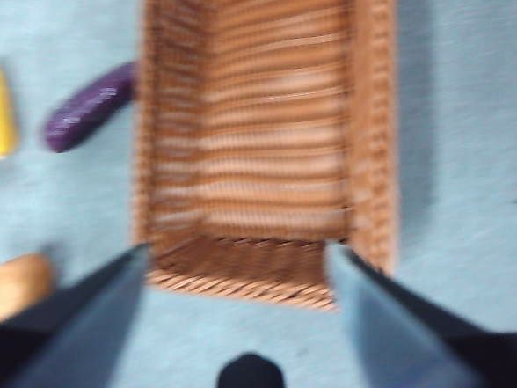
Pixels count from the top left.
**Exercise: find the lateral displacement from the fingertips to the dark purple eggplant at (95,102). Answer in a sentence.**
The horizontal offset in the image from the tool tip to the dark purple eggplant at (95,102) is 14.2 centimeters to the left.

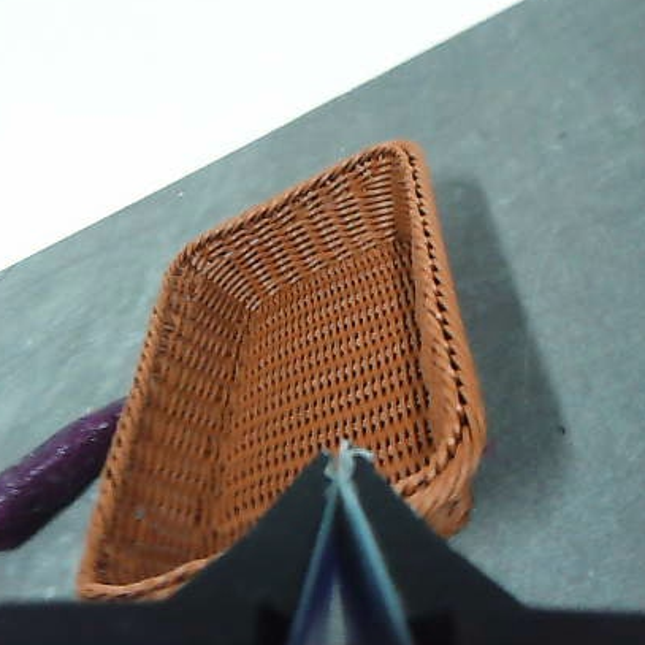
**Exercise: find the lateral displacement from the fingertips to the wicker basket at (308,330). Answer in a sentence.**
The horizontal offset in the image from the tool tip to the wicker basket at (308,330) is 2.5 centimeters to the left.

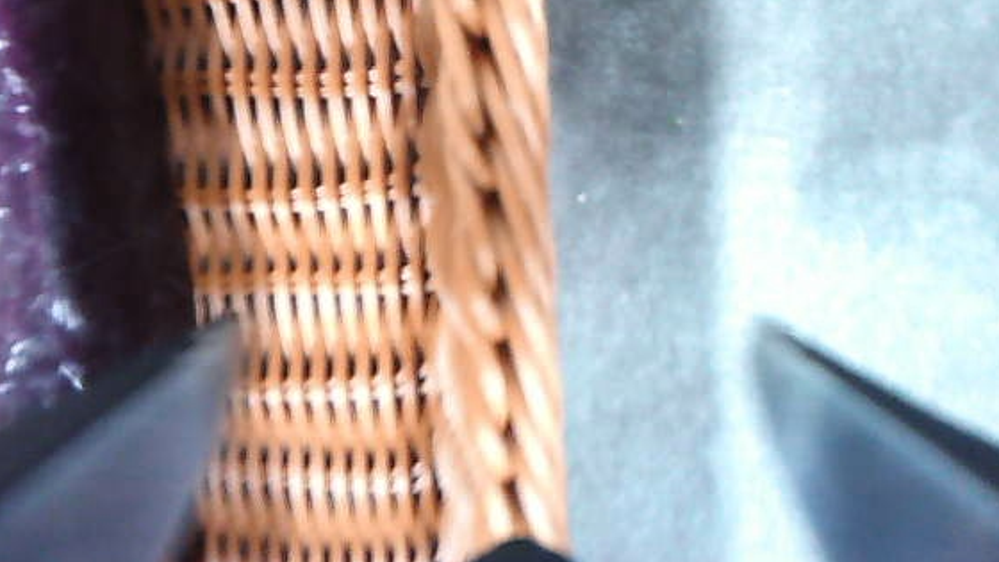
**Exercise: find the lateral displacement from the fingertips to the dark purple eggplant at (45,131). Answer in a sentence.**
The horizontal offset in the image from the tool tip to the dark purple eggplant at (45,131) is 8.0 centimeters to the left.

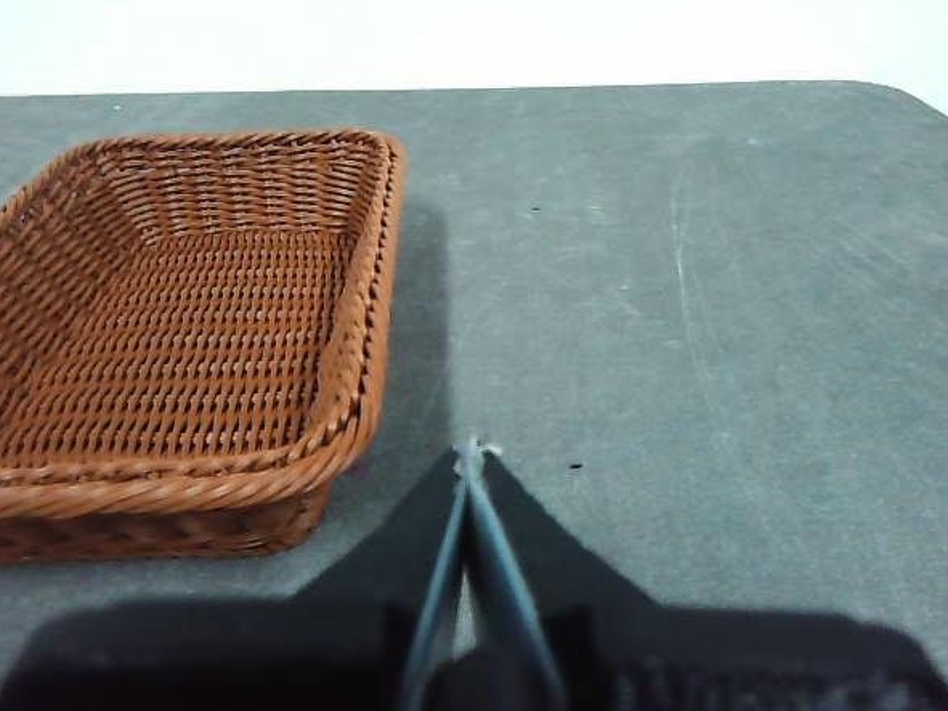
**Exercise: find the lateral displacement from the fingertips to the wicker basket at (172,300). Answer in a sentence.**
The horizontal offset in the image from the tool tip to the wicker basket at (172,300) is 15.7 centimeters to the left.

